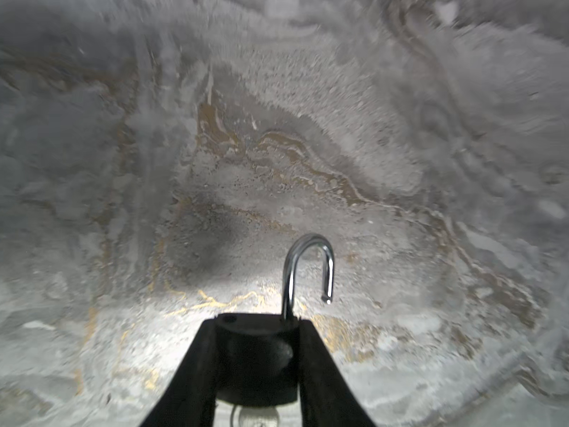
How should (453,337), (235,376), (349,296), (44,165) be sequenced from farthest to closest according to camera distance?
1. (453,337)
2. (349,296)
3. (44,165)
4. (235,376)

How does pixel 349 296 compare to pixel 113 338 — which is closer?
pixel 113 338

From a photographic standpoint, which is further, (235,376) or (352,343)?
(352,343)

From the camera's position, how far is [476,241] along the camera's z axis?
8.15 inches

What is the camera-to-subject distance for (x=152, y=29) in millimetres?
125

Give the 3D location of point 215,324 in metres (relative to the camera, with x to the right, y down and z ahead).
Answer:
(-0.026, 0.038, 0.088)

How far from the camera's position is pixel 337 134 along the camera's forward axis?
16.5cm

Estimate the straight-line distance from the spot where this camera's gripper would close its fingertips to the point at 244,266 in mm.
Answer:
58

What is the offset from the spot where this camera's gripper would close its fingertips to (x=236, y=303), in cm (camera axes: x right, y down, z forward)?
(-2.0, 0.7, 5.4)

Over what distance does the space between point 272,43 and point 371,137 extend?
89 mm

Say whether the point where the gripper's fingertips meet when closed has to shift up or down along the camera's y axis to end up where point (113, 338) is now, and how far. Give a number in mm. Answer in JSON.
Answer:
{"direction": "down", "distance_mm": 21}

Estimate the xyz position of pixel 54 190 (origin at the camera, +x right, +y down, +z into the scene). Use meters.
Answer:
(-0.125, -0.011, 0.116)

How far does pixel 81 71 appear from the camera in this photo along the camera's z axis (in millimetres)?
116

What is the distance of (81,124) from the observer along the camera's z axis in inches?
4.63

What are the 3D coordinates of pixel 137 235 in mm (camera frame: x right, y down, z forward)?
(-85, 12, 130)

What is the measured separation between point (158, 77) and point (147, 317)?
13.1 cm

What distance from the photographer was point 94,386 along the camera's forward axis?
0.420ft

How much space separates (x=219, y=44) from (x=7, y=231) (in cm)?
15.2

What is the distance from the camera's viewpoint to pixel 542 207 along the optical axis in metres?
0.227

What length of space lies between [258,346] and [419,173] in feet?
0.546

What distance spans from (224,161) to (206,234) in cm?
4.4

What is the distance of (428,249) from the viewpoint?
0.193m

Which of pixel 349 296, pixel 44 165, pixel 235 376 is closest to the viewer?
pixel 235 376

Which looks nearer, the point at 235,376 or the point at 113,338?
the point at 235,376

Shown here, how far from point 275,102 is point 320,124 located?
33mm

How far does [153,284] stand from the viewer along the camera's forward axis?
0.441 ft

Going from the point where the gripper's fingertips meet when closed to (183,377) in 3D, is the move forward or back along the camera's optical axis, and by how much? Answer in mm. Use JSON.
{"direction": "back", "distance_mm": 30}
